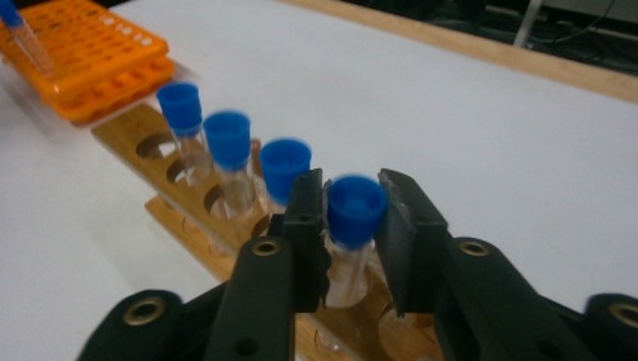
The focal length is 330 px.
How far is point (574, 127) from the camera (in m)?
0.290
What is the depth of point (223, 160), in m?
0.118
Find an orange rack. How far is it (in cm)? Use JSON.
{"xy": [113, 65], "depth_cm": 31.5}
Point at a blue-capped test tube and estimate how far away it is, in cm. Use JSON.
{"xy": [226, 124], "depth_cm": 11.8}
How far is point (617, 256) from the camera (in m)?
0.206
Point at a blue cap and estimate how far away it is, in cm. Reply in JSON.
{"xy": [357, 199], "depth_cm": 8.7}
